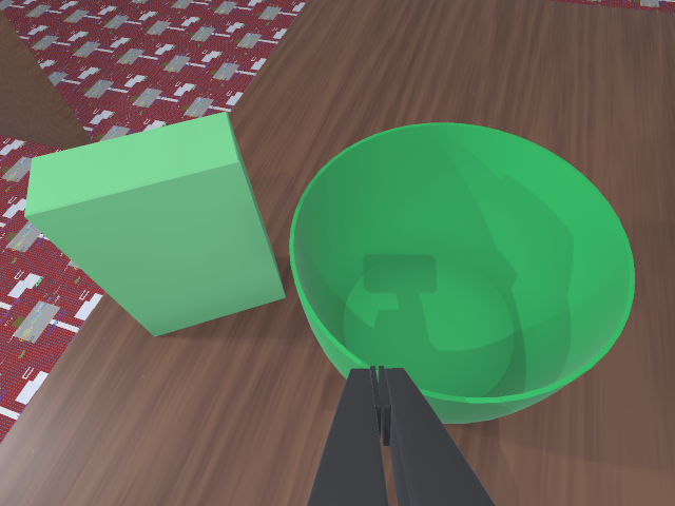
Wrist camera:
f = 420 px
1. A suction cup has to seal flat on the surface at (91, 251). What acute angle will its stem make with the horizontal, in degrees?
0
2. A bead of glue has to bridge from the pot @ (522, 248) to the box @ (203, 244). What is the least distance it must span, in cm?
2.6
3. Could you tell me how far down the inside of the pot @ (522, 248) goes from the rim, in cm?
11.6
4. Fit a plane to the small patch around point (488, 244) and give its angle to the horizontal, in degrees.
72
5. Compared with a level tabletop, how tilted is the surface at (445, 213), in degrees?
76
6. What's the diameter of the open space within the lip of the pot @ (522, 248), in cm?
17.0
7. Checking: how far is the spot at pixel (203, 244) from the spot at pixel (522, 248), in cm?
22.1
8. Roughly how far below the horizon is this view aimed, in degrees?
57
